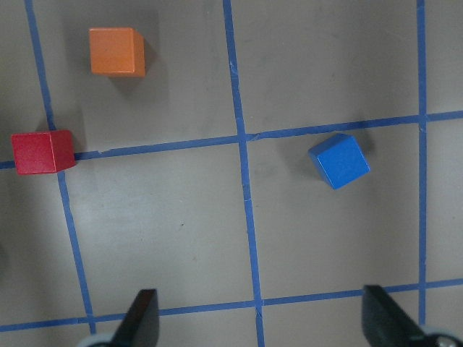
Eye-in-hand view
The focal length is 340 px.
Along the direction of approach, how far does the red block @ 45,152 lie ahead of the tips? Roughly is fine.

24 centimeters

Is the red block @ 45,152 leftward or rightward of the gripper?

left

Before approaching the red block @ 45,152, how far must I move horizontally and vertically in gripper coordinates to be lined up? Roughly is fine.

23 centimeters to the left and 6 centimeters up

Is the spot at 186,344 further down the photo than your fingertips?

yes

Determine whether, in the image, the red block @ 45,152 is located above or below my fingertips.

above

